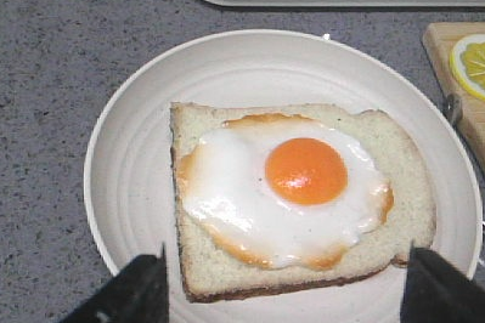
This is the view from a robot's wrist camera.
Planning a pinch grasp: is the sandwich at 294,191 narrower than the 8 cm finger gap?
A) No B) Yes
=> A
distance camera the sandwich at 294,191
A) 56 cm B) 29 cm
=> B
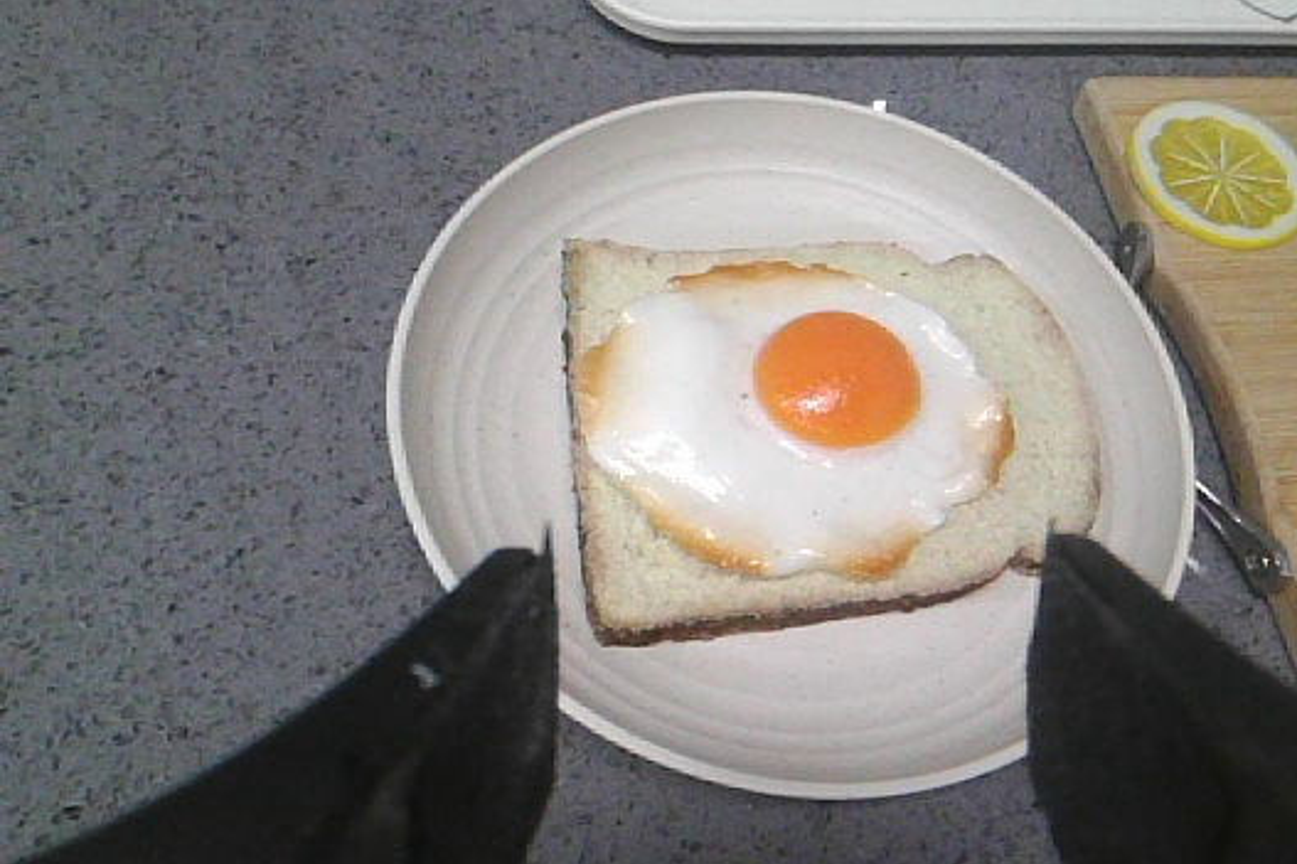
distance camera the sandwich at 825,432
A) 14 cm B) 29 cm
=> B
